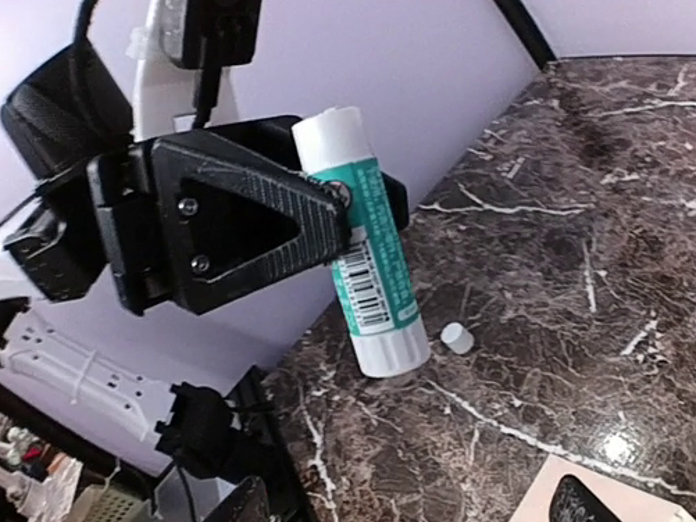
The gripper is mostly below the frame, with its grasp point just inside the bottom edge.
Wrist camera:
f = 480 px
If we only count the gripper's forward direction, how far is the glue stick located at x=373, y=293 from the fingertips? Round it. 6 centimeters
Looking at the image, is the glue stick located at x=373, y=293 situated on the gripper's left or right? Left
